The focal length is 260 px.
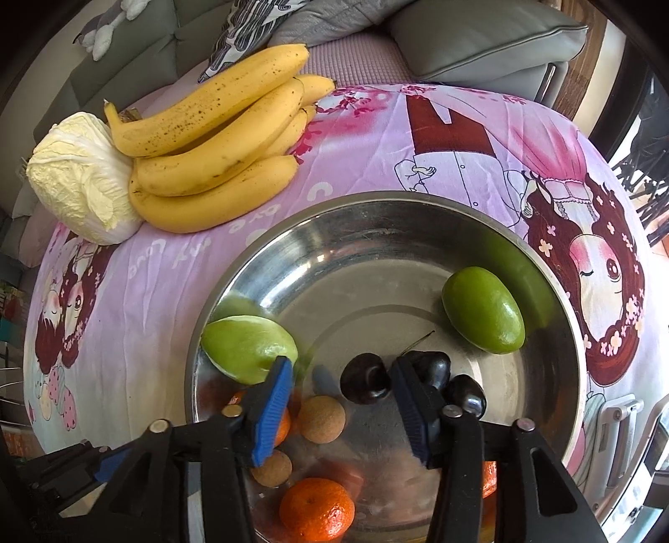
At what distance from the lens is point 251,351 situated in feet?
0.412

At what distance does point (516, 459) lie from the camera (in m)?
0.052

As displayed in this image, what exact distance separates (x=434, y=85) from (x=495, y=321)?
1.065 feet

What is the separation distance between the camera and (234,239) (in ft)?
0.623

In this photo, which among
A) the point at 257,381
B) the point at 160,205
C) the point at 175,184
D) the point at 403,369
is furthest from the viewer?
the point at 160,205

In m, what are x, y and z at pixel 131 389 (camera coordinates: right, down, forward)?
(-0.189, 0.087, 0.165)

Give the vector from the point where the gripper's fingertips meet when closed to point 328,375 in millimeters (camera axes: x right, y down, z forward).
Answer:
(-7, 13, 21)

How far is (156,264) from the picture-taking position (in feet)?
0.655

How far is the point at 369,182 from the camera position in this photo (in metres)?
0.188

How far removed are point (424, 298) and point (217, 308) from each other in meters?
0.127

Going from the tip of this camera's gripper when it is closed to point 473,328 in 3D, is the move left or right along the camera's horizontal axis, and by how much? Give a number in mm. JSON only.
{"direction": "right", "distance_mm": 70}

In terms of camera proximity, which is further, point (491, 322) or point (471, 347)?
point (471, 347)

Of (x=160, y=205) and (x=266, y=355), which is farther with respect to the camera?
(x=160, y=205)

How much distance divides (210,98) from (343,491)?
271mm

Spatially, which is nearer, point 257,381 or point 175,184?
point 257,381

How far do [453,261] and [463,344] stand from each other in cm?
5.3

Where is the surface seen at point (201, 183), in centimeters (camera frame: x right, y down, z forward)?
(-10.7, -8.6, 16.5)

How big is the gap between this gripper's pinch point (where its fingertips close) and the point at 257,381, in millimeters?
47

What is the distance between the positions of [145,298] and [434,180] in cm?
27.4

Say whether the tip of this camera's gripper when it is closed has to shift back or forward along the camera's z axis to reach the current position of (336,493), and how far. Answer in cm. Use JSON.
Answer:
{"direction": "back", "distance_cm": 2.1}

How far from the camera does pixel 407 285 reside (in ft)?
0.522

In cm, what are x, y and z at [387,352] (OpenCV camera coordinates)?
(2.9, 3.5, 14.9)

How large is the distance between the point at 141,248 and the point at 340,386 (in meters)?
0.239

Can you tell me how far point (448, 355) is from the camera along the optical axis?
5.60 inches

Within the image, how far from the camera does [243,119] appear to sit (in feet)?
0.503

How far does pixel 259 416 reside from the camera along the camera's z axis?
0.078 meters

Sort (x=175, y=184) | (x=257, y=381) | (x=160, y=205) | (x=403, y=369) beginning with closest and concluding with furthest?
(x=403, y=369), (x=257, y=381), (x=175, y=184), (x=160, y=205)
